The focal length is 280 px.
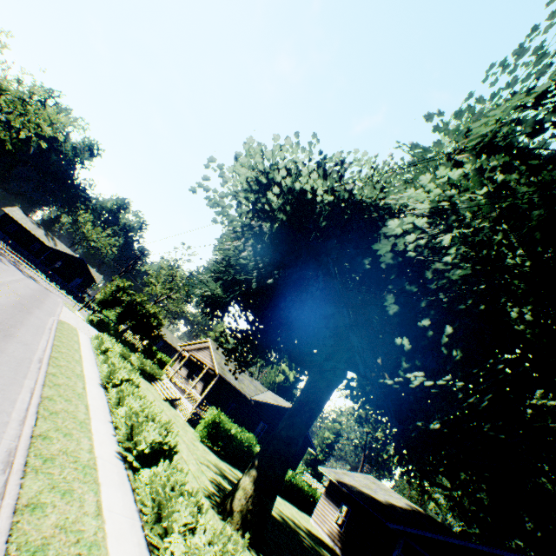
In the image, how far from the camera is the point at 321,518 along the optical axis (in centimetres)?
2225

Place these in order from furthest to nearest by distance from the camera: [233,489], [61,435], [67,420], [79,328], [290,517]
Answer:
[79,328] → [290,517] → [233,489] → [67,420] → [61,435]

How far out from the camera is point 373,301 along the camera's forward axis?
10.8 meters

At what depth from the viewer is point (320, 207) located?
34.7 ft

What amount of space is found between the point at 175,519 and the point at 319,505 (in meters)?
21.5

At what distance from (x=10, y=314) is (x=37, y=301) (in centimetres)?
1095

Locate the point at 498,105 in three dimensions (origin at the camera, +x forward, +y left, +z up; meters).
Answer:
(6.07, -4.81, 3.76)

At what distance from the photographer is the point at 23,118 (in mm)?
47062

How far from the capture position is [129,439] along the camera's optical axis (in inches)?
404

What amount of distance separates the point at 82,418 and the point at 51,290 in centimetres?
3716

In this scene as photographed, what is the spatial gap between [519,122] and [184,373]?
4080 centimetres

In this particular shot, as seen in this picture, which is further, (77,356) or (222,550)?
(77,356)

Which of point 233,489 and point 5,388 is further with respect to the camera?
point 233,489

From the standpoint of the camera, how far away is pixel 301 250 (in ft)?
33.0

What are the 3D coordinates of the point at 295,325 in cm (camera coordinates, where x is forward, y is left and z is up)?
(1202, -77, -205)

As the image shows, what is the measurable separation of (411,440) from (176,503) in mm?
7452

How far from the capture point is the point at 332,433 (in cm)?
6278

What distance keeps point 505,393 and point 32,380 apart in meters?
15.6

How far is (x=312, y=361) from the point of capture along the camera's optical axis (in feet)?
50.3

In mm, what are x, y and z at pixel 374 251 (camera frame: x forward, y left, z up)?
(11492, -4004, 1095)

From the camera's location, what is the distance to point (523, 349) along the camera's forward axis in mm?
10086

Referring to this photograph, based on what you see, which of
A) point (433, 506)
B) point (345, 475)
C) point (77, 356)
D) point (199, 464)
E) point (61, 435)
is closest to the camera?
point (61, 435)

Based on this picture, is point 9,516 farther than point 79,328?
No
